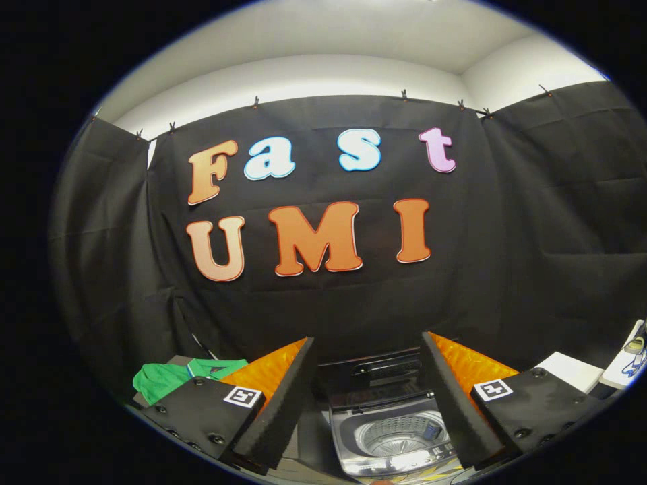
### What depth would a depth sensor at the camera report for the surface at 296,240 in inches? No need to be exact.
approximately 36 inches

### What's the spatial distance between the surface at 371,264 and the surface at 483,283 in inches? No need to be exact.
approximately 25 inches

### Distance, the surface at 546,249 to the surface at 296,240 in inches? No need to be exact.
approximately 48 inches

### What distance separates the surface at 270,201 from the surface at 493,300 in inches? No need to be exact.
approximately 51 inches

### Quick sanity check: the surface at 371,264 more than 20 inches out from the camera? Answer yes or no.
yes

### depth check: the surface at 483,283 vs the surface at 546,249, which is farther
the surface at 483,283

